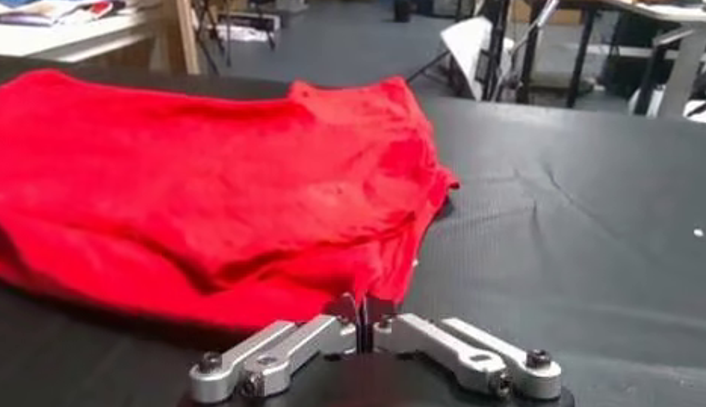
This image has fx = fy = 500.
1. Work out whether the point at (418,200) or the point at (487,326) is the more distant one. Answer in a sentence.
That would be the point at (418,200).
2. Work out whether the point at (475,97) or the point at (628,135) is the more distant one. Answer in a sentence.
That would be the point at (475,97).
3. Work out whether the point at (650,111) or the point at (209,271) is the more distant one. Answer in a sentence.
That would be the point at (650,111).
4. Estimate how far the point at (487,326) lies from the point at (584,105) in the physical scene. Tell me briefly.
Best guess: 127.5 inches.
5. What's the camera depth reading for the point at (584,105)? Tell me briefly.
122.9 inches from the camera.
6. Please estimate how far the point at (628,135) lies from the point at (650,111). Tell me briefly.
91.0 inches or so.
